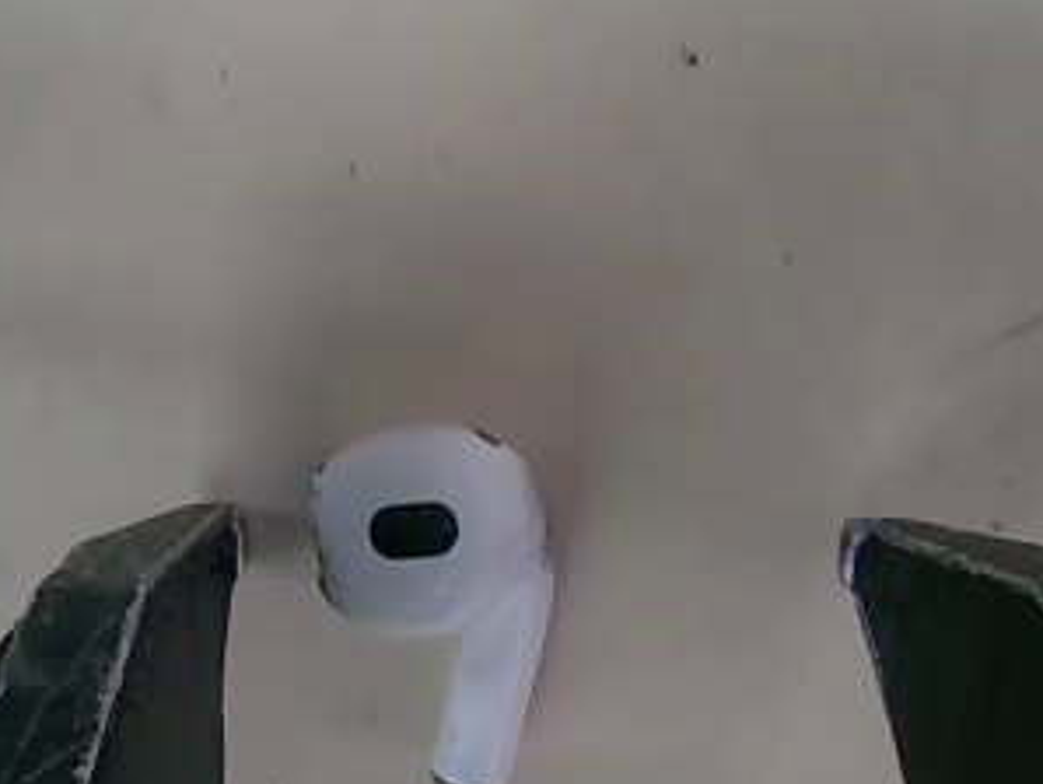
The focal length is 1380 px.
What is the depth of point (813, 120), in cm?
9.6
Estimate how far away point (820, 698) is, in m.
0.109
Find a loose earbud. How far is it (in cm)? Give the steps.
Pixel: (418, 530)
Edges: (361, 625), (552, 599)
Size in pixels = √((552 − 361)² + (625 − 599)²) = 193 px
Real size ≈ 1.5 cm
Depth = focal length × real size / size in pixels = 1380 × 1.5 / 193 = 10.7 cm
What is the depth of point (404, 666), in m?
0.109
